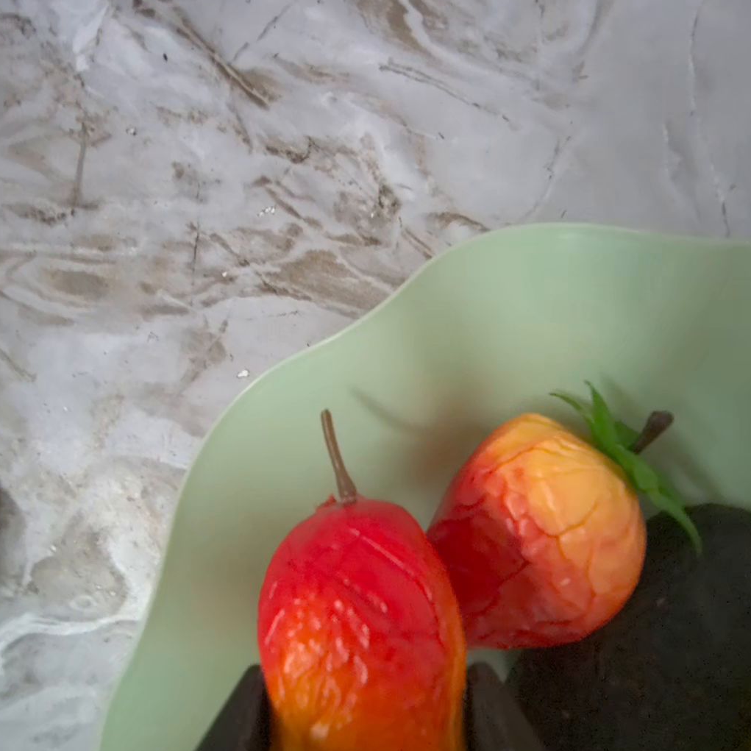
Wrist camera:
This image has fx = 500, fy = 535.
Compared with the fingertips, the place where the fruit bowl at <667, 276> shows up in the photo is higher.
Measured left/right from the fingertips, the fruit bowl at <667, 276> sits 7 centimetres right.
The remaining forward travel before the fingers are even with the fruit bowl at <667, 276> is 5 centimetres.
